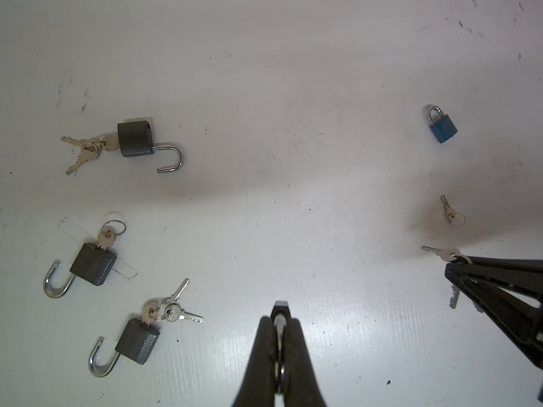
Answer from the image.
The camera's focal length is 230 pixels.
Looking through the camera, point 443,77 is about 28 centimeters away.
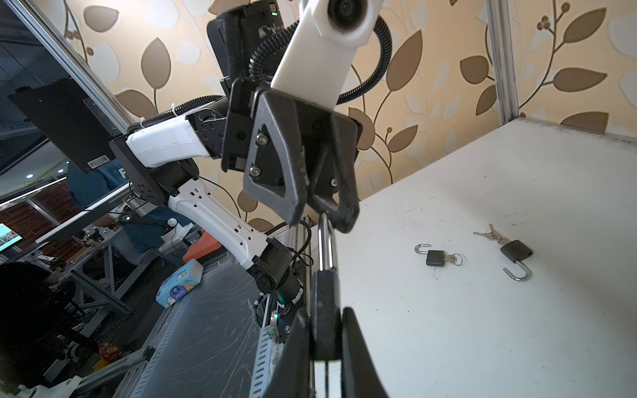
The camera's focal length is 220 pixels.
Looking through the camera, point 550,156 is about 50 centimeters away.
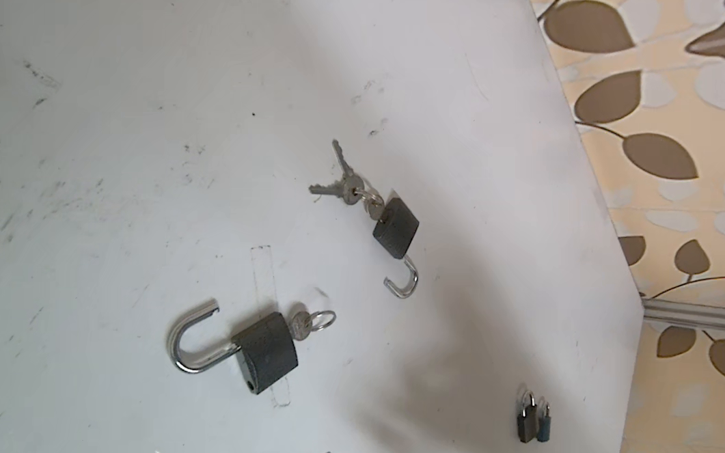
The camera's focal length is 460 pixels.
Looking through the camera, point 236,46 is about 25 centimeters away.
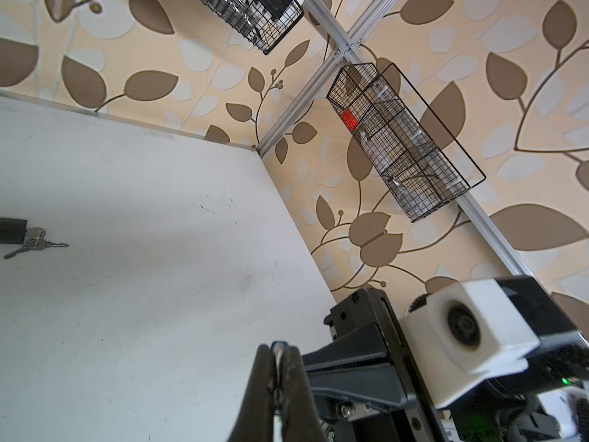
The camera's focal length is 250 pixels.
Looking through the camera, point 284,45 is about 63 centimeters away.
